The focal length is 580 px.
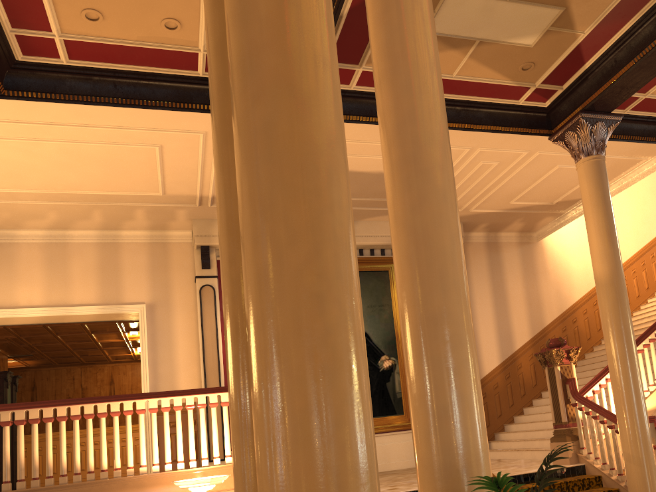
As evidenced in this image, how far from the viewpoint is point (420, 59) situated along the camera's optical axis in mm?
3022

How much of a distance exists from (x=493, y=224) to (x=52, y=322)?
8.67 m

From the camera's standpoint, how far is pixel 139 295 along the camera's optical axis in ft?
34.6

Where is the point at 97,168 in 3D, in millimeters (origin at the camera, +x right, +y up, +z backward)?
(-3198, 1022, -8653)

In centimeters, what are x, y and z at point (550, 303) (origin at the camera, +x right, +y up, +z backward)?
(499, -125, -1253)

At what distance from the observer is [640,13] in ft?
20.3

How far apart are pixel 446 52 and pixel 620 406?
4526mm

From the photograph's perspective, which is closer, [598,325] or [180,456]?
[180,456]

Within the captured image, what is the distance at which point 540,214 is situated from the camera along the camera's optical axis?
1191cm

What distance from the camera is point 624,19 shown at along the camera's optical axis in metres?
6.28

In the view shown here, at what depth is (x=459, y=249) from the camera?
2.76m

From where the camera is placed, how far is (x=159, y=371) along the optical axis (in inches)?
400

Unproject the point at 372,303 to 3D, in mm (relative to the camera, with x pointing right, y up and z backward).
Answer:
(874, -1109, -11256)

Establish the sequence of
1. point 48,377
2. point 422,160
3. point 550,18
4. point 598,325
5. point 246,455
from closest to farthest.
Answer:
1. point 246,455
2. point 422,160
3. point 550,18
4. point 598,325
5. point 48,377

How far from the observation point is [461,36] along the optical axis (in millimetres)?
6357

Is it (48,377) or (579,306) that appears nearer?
(579,306)

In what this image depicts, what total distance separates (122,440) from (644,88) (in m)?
13.4

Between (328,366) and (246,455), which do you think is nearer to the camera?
(328,366)

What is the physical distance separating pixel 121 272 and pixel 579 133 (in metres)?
7.75

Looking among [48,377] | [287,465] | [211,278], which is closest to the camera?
[287,465]

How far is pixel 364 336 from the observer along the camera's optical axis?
1.71m

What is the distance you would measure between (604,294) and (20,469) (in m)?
6.82

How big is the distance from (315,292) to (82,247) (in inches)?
392
